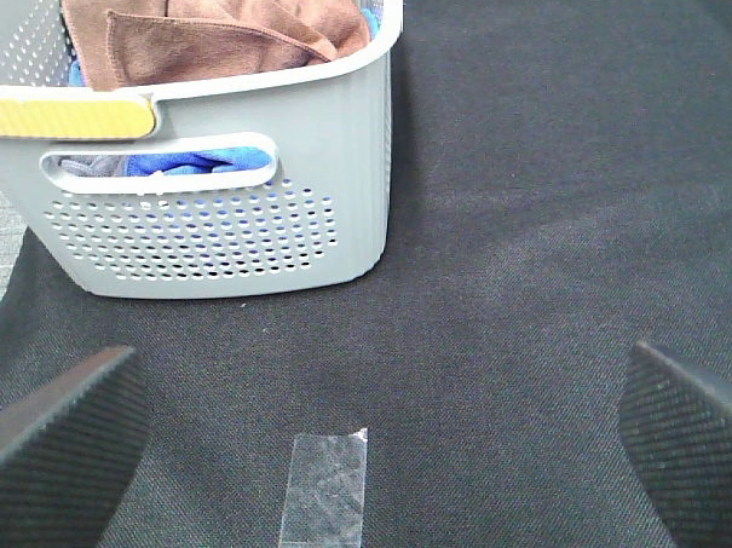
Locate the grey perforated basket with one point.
[242, 221]

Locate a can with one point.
I can't see the can here.

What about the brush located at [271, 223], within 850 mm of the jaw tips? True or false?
I can't see the brush here.

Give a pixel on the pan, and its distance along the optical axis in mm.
I can't tell, because I don't see any pan.

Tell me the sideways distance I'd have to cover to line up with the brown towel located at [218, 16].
Left 126 mm.

